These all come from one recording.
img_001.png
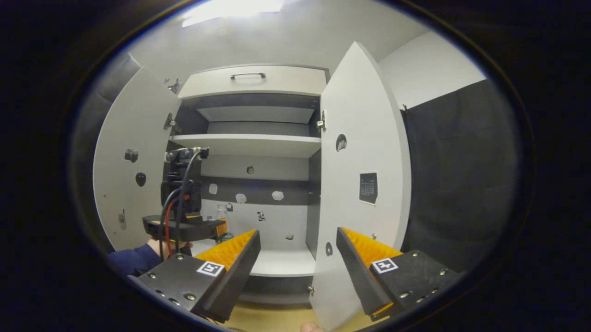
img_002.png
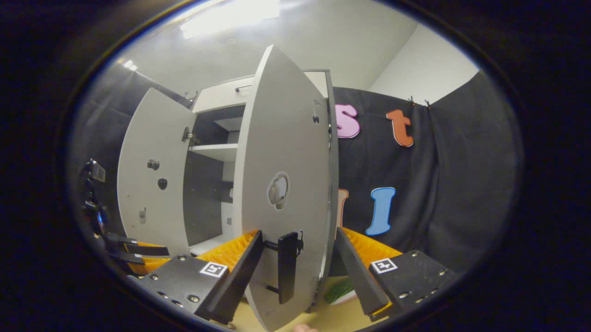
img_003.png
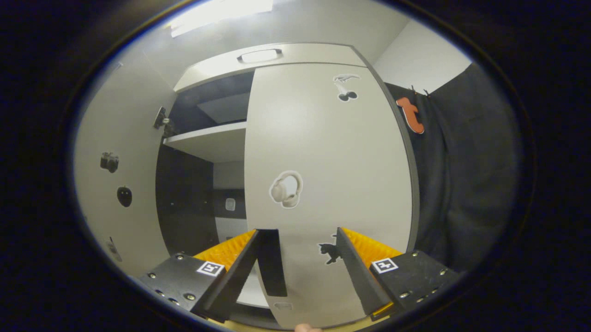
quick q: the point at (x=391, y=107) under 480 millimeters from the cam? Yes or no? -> yes
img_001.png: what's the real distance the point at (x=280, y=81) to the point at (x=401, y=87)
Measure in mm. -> I'd say 1420 millimeters.
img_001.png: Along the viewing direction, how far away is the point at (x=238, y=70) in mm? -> That's 177 millimeters.
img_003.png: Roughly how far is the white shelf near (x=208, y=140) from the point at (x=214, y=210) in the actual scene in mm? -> About 350 millimeters, straight-line.
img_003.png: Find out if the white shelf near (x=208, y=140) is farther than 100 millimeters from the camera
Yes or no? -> yes
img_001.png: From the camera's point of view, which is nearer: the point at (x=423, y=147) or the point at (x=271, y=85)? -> Pretty sure it's the point at (x=271, y=85).
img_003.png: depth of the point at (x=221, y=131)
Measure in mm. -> 286 millimeters or so.
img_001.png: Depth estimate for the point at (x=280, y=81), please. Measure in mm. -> Somewhere near 177 millimeters.
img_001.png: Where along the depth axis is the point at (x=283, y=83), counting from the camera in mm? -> I'd estimate 177 millimeters.
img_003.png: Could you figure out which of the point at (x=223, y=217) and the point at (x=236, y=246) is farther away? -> The point at (x=223, y=217) is the more distant one.
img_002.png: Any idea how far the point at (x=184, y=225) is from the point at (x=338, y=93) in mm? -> ~1159 millimeters
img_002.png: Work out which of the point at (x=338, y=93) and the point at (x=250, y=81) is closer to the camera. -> The point at (x=250, y=81), it seems.
